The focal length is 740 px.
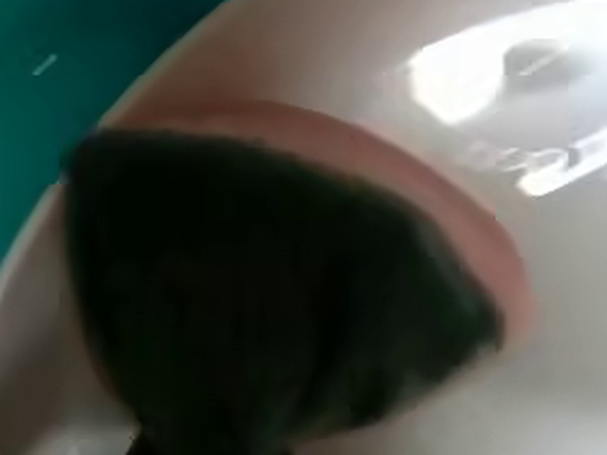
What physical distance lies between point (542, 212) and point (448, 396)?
1.08 inches

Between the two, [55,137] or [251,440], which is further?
[55,137]

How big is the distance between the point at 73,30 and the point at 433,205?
0.053m

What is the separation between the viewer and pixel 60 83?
98mm

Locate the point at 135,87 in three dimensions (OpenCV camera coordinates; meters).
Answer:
(-0.023, -0.019, 0.096)

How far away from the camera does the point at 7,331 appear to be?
102mm

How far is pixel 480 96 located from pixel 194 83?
1.40 inches

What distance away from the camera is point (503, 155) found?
0.311 ft

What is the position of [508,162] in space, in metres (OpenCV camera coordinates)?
(0.025, -0.008, 0.095)

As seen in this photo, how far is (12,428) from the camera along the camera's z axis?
0.339ft

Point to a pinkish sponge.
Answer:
(271, 296)

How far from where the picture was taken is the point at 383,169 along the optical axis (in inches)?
3.74

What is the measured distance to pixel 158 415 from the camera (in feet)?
0.263

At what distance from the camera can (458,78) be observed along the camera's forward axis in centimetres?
9.2

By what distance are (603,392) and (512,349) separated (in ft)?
0.044

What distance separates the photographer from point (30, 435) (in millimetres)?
103
